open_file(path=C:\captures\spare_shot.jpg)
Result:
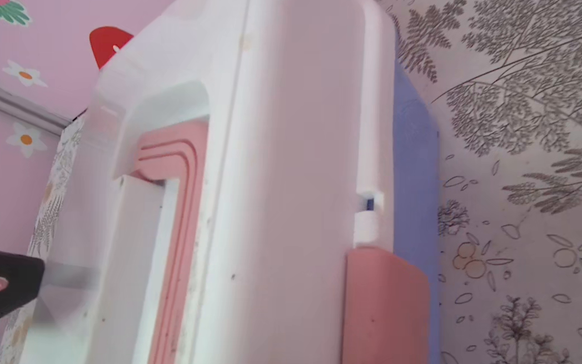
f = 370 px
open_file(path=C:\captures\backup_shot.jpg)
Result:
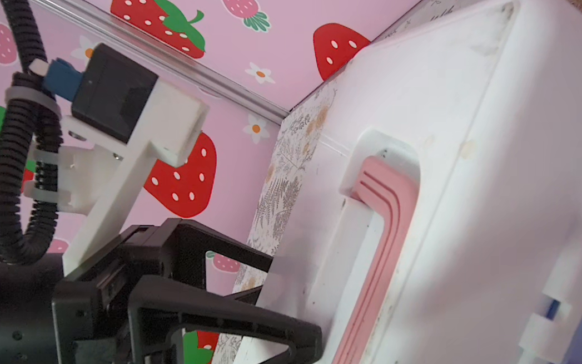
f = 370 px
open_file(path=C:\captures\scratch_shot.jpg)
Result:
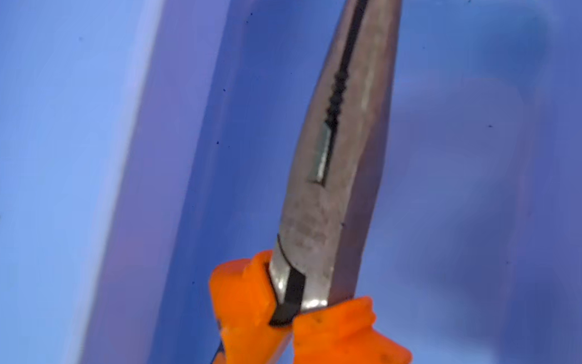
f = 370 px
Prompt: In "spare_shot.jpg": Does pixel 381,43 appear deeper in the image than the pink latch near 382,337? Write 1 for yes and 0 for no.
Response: 1

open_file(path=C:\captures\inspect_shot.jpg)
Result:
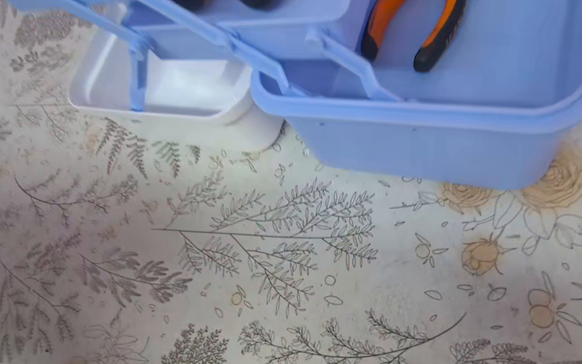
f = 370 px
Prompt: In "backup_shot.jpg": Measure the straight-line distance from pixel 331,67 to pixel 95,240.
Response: I'd say 599 mm.

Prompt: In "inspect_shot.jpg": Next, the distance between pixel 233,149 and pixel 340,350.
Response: Best guess: 150 mm.

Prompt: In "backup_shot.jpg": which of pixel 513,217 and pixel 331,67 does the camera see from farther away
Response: Pixel 331,67 is further.

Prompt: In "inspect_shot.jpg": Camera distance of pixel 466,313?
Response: About 175 mm from the camera.

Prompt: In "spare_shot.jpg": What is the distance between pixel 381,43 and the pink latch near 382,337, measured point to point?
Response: The distance is about 97 mm.

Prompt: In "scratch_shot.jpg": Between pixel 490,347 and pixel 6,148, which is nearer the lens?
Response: Pixel 6,148 is closer.

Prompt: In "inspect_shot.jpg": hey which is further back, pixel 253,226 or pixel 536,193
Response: Pixel 253,226 is deeper.

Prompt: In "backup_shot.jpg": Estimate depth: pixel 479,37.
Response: 124 mm from the camera.

